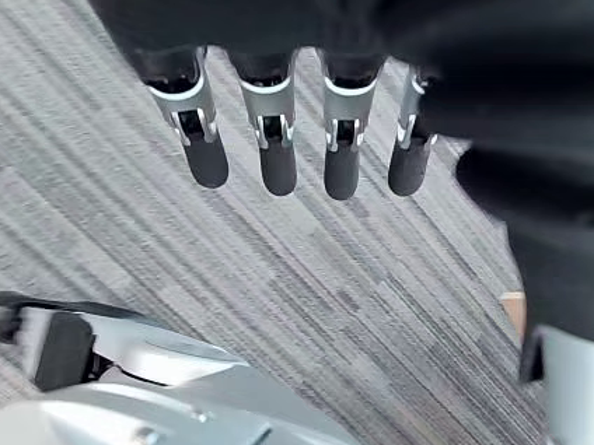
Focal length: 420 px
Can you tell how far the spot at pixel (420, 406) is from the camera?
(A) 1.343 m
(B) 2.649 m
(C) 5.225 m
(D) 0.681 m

(D)

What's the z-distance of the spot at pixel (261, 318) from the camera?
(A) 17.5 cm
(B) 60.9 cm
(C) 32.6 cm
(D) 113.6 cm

(B)

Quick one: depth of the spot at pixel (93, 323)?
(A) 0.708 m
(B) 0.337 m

(B)

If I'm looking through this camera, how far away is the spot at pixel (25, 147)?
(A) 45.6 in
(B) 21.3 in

(B)

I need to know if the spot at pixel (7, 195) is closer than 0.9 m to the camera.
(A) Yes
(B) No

(A)

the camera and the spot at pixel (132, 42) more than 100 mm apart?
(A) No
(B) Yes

(A)

